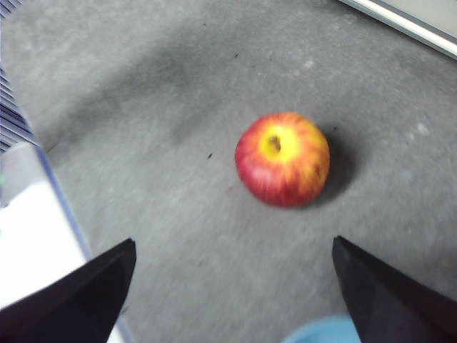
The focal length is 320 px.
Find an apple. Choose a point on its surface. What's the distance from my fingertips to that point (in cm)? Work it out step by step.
Where the fingertips would meet: pixel (236, 247), depth ≈ 12.3 cm
Apple: pixel (281, 153), depth ≈ 23.2 cm
Ahead = object depth - fingertip depth = 23.2 - 12.3 = 10.9 cm
Right of the fingertips ≈ 3.3 cm
Down from the fingertips ≈ -4.2 cm
Total distance = √(ahead² + right² + down²) = √(10.9² + 3.3² + (-4.2)²) = 12.1 cm
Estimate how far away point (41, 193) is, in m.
0.37
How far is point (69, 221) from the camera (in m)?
0.34
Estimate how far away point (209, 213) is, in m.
0.30
